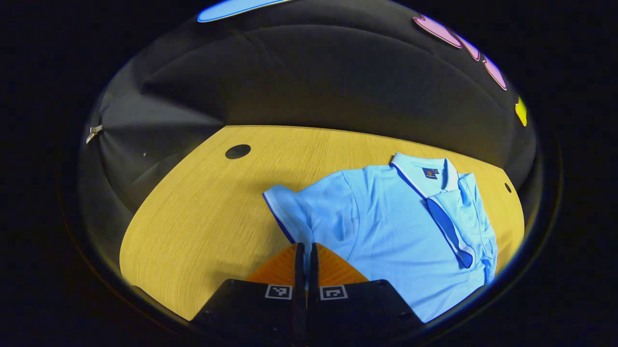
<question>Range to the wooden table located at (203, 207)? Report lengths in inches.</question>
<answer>Approximately 7.0 in</answer>
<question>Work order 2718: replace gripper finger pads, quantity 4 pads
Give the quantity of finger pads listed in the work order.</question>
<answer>The work order lists 4 pads.</answer>
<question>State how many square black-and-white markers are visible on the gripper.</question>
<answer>There are two square markers on the gripper.</answer>
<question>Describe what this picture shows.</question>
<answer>A fisheye view from a gripper shows a collared garment lying on a wood-grain surface, with dark fabric behind it.</answer>
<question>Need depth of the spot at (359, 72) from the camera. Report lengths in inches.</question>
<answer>Approximately 7.5 in</answer>
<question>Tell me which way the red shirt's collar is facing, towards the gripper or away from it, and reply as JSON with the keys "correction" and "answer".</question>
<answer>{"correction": "The shirt is light blue, not red.", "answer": "away from the gripper"}</answer>
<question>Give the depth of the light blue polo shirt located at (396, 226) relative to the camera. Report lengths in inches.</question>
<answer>Approximately 6.4 in</answer>
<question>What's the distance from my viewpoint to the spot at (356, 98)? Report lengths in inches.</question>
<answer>Approximately 9.5 in</answer>
